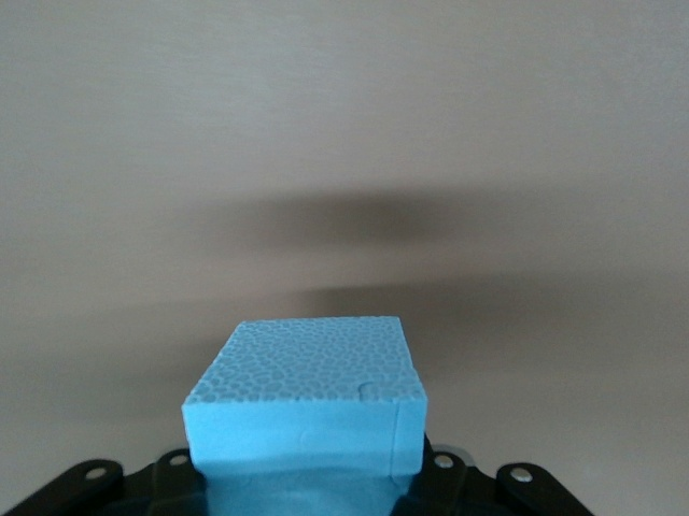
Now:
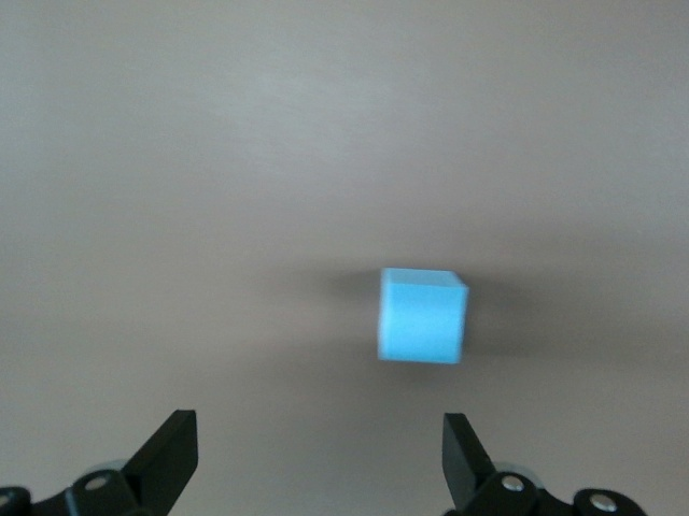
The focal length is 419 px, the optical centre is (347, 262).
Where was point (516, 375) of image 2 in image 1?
[566, 418]
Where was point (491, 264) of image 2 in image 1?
[522, 274]
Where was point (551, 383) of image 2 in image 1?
[615, 419]
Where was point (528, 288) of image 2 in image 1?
[578, 300]
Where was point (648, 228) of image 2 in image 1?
out of view
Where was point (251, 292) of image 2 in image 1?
[160, 371]
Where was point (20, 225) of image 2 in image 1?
out of view
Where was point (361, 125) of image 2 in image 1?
[287, 77]
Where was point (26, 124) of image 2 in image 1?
out of view
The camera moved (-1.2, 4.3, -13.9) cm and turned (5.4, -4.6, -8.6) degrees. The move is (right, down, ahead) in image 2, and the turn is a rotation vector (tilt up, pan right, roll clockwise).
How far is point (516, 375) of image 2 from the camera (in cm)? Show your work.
In image 1: (566, 418)
Lens distortion: small
With the camera's turn undone = (566, 418) rotated by (-5.4, 4.6, 8.6) degrees = (590, 510)
Shift in y = 510 − 375 = 135 px
Pixels from centre = 510 − 262 = 248 px
Depth = (focal length × move down − pixels from centre × move ahead) / shift = (419 × 4.3 − 248 × (-13.9)) / 135 = (1801.7 − (-3447.2)) / 135 = 5248.9 / 135 = 38.9 cm
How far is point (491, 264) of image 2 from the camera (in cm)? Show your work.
In image 1: (522, 274)
Lens distortion: small
With the camera's turn undone = (522, 274) rotated by (-5.4, 4.6, 8.6) degrees = (558, 345)
Shift in y = 345 − 264 = 81 px
Pixels from centre = 345 − 262 = 83 px
Depth = (focal length × move down − pixels from centre × move ahead) / shift = (419 × 4.3 − 83 × (-13.9)) / 81 = (1801.7 − (-1153.7)) / 81 = 2955.4 / 81 = 36.5 cm
